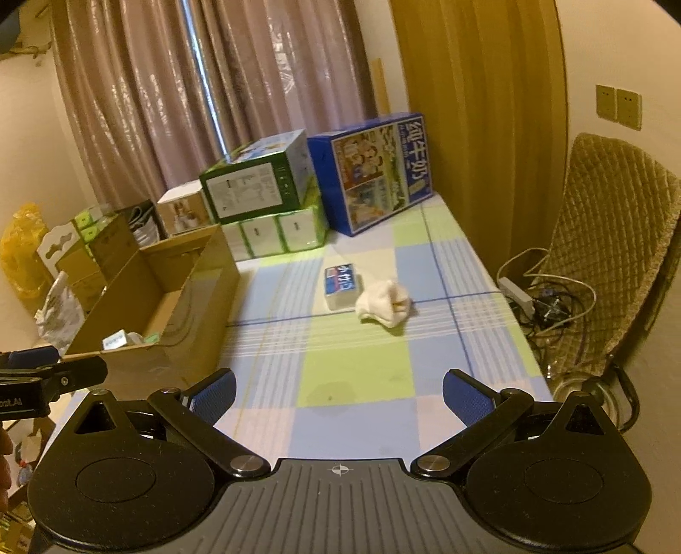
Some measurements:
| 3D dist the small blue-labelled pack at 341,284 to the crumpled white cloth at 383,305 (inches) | 4.2 |
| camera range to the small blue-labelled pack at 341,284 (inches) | 20.3 |
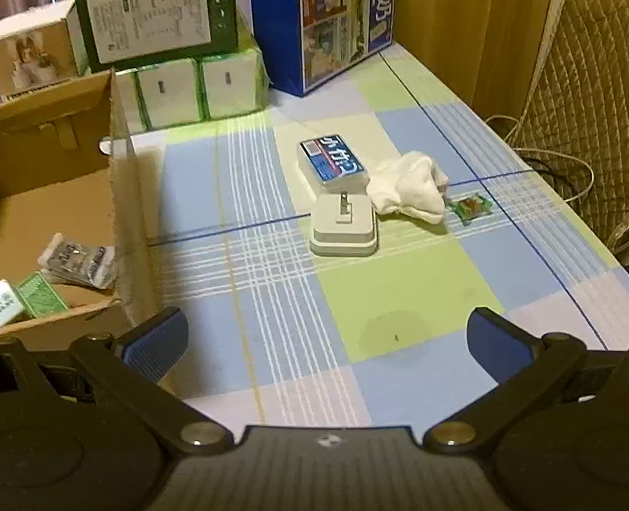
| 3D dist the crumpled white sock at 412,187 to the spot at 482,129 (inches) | 9.0 |
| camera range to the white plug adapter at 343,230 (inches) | 15.4 |
